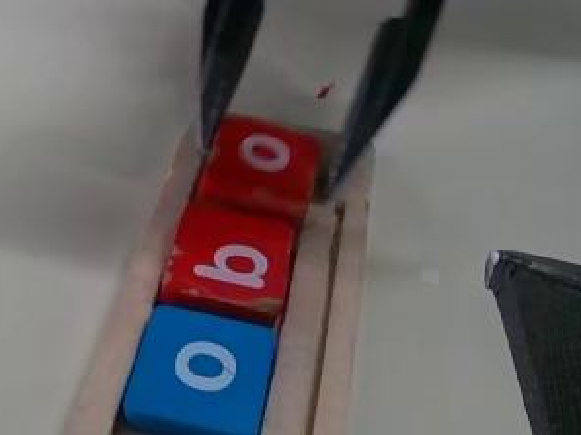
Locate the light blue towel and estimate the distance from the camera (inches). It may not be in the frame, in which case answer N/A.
N/A
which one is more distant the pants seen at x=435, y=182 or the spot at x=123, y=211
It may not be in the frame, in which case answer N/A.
N/A
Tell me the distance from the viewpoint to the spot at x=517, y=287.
Approximately 4.0 inches.
